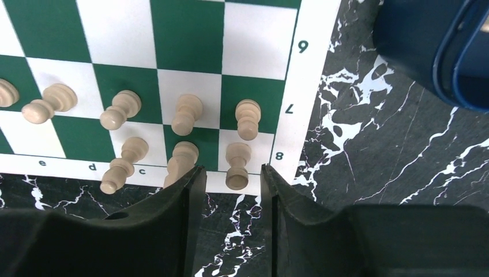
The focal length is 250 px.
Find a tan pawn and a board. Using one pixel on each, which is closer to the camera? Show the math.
Tan pawn: at (135, 146), depth: about 16.5 cm
Board: at (226, 51), depth: about 13.5 cm
Depths: 13.5 < 16.5
Closer to the camera: board
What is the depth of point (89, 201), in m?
0.21
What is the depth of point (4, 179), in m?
0.20
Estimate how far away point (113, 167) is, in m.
0.15
